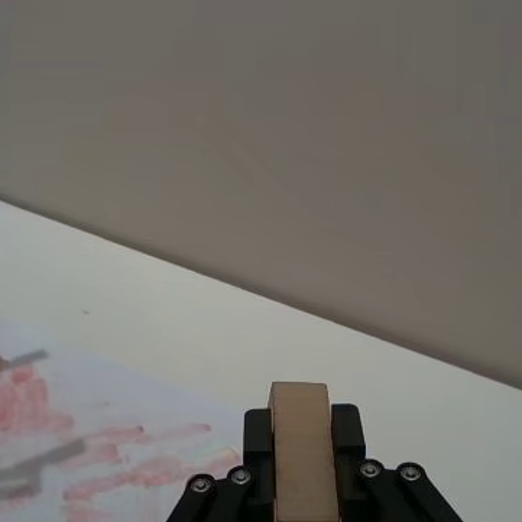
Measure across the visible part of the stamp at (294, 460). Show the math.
Actual size ~ 1.6 cm
Endpoints: (273, 462), (334, 459)
Size in the image = sqrt((334 - 273)**2 + (462 - 459)**2) = 61 px
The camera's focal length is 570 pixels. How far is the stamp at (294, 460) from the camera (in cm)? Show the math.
Distance = focal length * actual size / size in the image = 570 * 1.6 / 61 = 15.0 cm
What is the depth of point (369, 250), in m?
0.380
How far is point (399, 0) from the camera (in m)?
0.294
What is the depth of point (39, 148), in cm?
48.4
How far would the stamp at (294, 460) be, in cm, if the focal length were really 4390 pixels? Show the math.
Distance = focal length * actual size / size in the image = 4390 * 1.6 / 61 = 115.1 cm
